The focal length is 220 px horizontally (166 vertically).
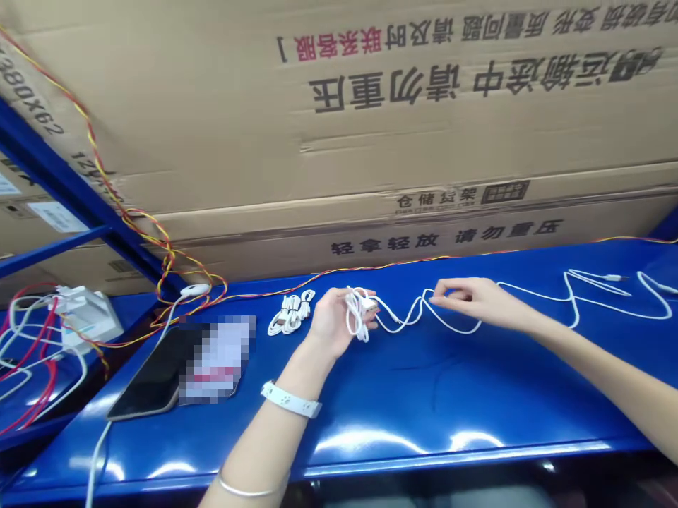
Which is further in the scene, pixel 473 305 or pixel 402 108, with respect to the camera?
pixel 402 108

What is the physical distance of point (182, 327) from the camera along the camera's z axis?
40.4cm

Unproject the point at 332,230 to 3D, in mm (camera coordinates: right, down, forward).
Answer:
(-13, -61, 442)

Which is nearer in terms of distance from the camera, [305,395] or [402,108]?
[305,395]

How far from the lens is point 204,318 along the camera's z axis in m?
0.410

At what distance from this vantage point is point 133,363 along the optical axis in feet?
1.237

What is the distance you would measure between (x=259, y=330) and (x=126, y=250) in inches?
13.88

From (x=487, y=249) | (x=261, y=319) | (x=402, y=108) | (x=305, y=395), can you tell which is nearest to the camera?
(x=305, y=395)

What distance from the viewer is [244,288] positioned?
0.520 m

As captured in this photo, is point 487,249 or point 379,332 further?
point 487,249

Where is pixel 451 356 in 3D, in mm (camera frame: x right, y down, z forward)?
(156, 188, 303)

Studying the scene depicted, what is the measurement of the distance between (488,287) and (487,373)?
0.485 ft

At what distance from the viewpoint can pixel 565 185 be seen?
0.380 meters

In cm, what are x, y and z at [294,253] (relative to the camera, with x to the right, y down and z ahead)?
(-9.4, -0.1, 48.1)

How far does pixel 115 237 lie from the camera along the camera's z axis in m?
0.452

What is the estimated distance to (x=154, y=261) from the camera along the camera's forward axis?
49.7cm

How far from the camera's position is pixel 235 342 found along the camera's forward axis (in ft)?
1.348

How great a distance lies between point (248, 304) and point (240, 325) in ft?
0.233

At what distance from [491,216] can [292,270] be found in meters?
0.446

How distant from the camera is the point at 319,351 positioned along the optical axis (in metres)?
0.257

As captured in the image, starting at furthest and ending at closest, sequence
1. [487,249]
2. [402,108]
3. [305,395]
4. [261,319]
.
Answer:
1. [487,249]
2. [261,319]
3. [402,108]
4. [305,395]

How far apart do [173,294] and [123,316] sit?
10.8 cm

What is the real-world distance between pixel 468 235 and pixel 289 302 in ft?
1.351
